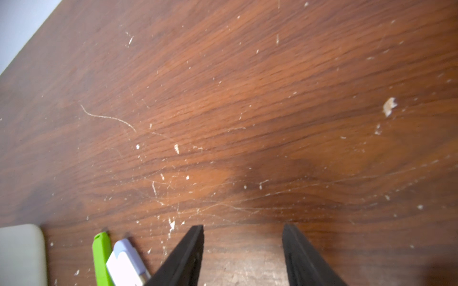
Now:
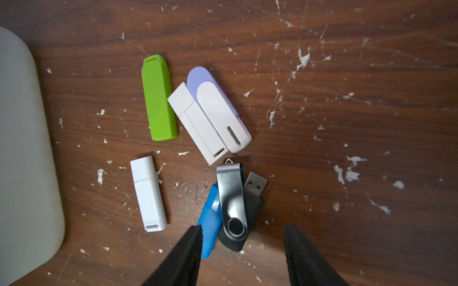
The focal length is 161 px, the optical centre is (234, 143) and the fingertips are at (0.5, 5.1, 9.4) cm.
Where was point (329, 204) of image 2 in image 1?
out of view
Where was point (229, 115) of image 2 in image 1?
[135, 276]
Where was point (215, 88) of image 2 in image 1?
[126, 256]
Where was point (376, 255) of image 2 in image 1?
out of view
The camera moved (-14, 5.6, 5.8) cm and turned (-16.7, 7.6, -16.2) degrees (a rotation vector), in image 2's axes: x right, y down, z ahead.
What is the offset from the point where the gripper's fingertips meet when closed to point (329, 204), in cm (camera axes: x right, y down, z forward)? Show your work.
Same point in image 1: out of view, so can't triangulate
Depth ~ 10.1 cm
Right of the camera ~ 5.9 cm
Down from the camera ~ 3.6 cm
Offset = (right, down, depth) - fingertips = (5.9, 3.6, 10.1) - (0.5, 5.1, 9.4) = (5.4, -1.5, 0.7) cm
Between the fingers? no
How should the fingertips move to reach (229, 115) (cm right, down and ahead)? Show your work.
Same point in image 1: (135, 276)
Lens distortion: small
Without the rotation = (135, 276) rotated by (16.7, -7.6, 16.2) degrees = (95, 189)
Parallax in x = 95 - 229 = -134 px
Pixels from centre = 95 - 234 = -139 px
Depth = (focal length * move right - pixels from centre * move ahead) / parallax = (161 * (-14) - (-139) * 5.8) / (-134) = (-2254 - (-806.2)) / (-134) = -1447.8 / (-134) = 10.8 cm
Right of the camera ~ -0.3 cm
Down from the camera ~ -1.7 cm
Offset = (right, down, depth) - fingertips = (-0.3, -1.7, 10.8) - (0.5, 5.1, 9.4) = (-0.8, -6.8, 1.4) cm
Between the fingers? no
